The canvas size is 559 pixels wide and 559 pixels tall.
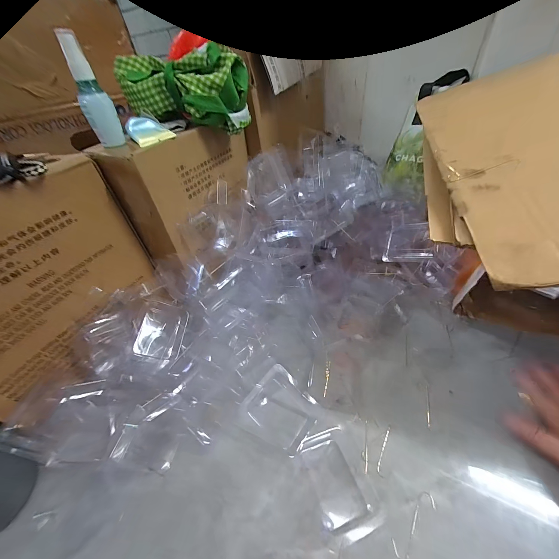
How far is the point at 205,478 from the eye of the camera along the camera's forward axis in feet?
0.93

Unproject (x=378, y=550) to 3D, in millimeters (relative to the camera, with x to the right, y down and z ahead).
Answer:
(92, 251, 229)

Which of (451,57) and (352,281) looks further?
(451,57)

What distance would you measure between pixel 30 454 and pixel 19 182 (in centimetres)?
31.9

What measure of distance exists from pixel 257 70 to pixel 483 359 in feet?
2.03

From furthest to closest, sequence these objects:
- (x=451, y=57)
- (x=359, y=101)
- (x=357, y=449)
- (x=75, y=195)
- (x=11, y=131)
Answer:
(x=359, y=101), (x=451, y=57), (x=11, y=131), (x=75, y=195), (x=357, y=449)

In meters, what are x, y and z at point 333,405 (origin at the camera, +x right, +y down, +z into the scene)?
(0.072, 0.167, 0.329)

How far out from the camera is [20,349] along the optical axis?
1.012ft

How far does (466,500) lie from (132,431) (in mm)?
384

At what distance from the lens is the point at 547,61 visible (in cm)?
32.5

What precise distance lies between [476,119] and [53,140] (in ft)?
2.21

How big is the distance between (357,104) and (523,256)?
0.69m

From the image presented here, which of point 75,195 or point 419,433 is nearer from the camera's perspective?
point 419,433

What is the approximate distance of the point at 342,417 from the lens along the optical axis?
0.32 meters

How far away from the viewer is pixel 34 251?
0.30 metres

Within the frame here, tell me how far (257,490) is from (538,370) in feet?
1.28

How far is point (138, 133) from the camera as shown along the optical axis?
380 millimetres

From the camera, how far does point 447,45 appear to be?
54.7cm

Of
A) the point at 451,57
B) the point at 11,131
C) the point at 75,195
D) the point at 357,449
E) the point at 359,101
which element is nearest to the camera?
the point at 357,449

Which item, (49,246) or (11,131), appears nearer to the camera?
(49,246)

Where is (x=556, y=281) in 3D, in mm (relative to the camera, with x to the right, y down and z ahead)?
(202, 1, 180)

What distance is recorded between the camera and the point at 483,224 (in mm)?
228

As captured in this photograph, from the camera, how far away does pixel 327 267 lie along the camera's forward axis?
19.16 inches
